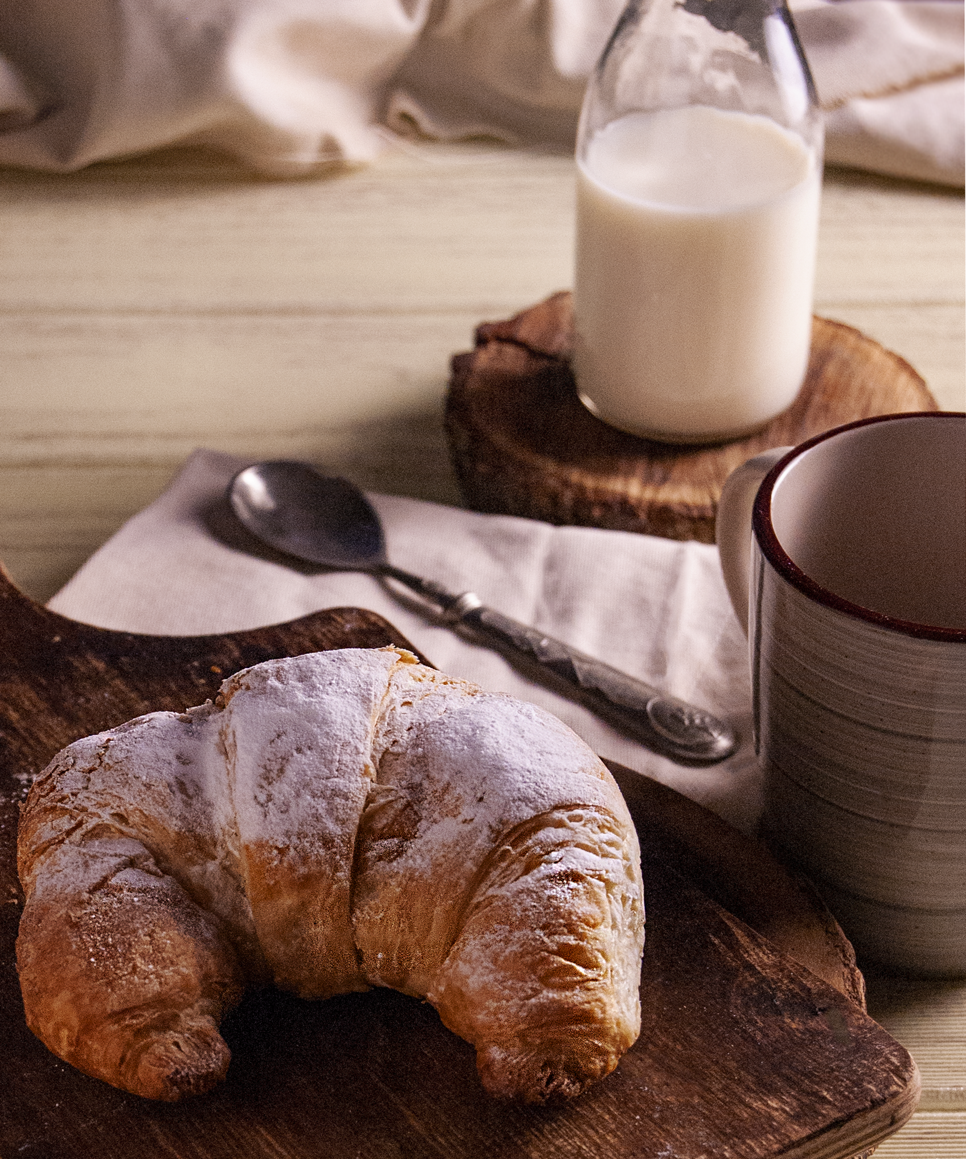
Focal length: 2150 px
> Need the golden brown crust of croissant's length.
(A) 17.4 centimeters (B) 8.2 centimeters (C) 11.9 centimeters
C
> wondering how long the milk in bottle at (695, 273) is
(A) 3.9 centimeters (B) 8.8 centimeters (C) 13.1 centimeters (D) 5.9 centimeters
B
> Grasp planning: width of the milk in bottle at (695, 273)?
(A) 3.2 centimeters (B) 12.0 centimeters (C) 23.2 centimeters (D) 6.2 centimeters
D
> Depth-wise, which is further back, the rustic wood slice coaster at (614, 466) or the golden brown crust of croissant?
(A) the rustic wood slice coaster (B) the golden brown crust of croissant
A
> From the camera, how far is the metal spoon?
(A) 122.3 centimeters (B) 56.1 centimeters (C) 582.0 centimeters (D) 266.8 centimeters
B
